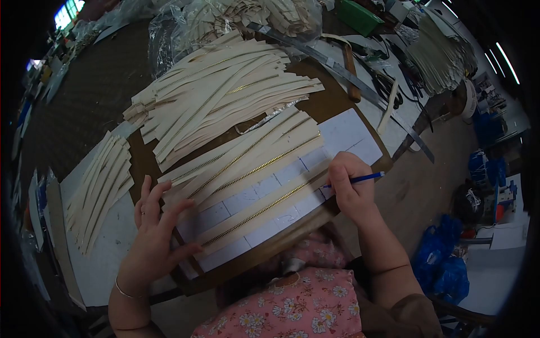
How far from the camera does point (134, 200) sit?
0.741 ft

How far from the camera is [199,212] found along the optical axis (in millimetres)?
237

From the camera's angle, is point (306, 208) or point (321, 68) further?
point (321, 68)

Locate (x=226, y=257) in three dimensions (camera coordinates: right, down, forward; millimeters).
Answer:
(-67, 126, 228)

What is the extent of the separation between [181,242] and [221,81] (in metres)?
0.271

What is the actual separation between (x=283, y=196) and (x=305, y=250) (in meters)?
0.143

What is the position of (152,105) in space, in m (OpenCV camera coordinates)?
(-0.210, -0.116, 0.233)

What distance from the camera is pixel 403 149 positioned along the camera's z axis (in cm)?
33.2

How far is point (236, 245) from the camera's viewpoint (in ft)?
0.762

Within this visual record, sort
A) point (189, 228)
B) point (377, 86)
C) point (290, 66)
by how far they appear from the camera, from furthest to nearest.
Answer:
point (377, 86), point (290, 66), point (189, 228)

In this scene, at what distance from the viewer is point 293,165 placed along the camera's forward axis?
0.268 m

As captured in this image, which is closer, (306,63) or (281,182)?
(281,182)

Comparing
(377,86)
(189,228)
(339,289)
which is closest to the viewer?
(339,289)

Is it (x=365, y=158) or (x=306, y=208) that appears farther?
(x=365, y=158)

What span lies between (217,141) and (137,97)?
0.624ft

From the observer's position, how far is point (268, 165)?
0.261 meters

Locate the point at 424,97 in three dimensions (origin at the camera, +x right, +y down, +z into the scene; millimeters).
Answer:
(574, -281, 410)

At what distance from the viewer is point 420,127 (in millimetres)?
360

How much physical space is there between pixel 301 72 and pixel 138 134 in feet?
1.119

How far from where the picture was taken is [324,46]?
35.7 cm

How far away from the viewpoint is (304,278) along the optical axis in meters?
0.233

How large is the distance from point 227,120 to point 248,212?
0.477 ft

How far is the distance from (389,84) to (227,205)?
0.504m
